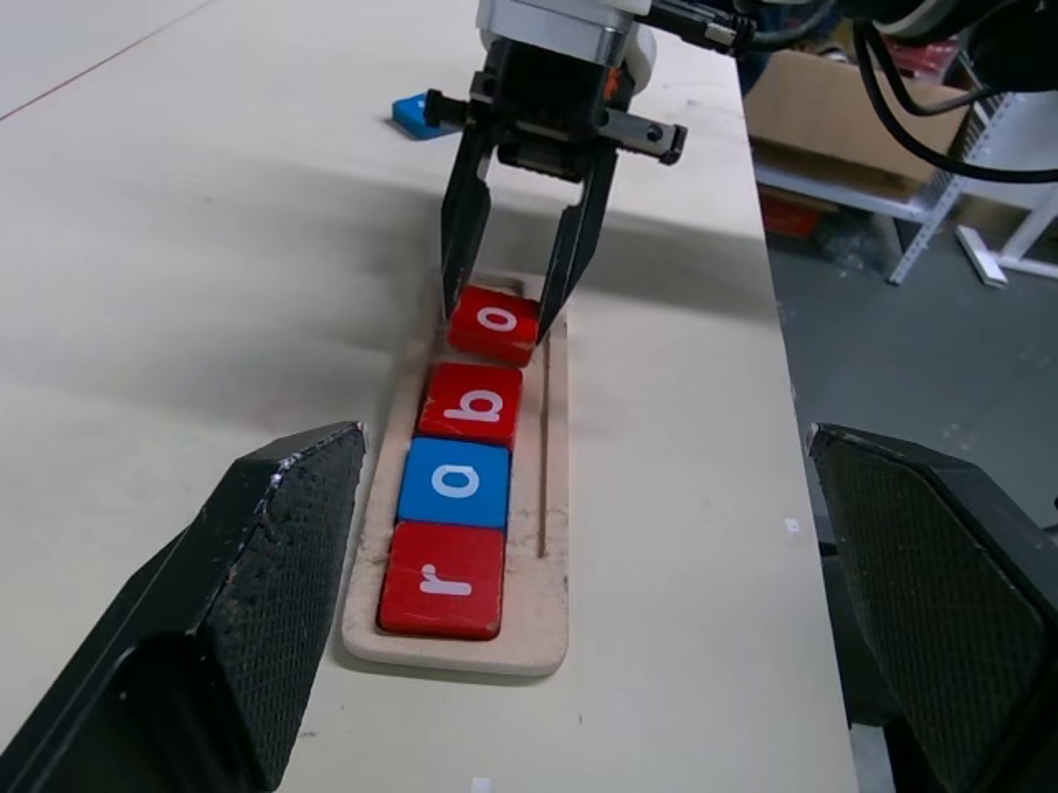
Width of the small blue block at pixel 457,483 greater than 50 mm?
no
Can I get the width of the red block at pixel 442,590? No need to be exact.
Approximately 31 mm.
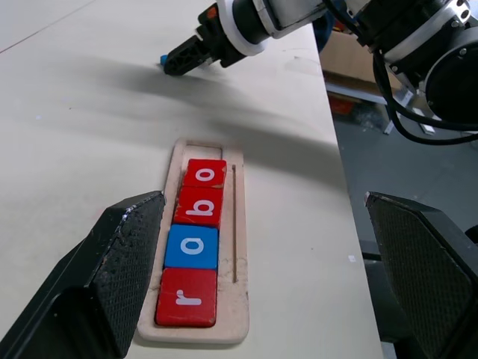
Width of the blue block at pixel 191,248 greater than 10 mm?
yes
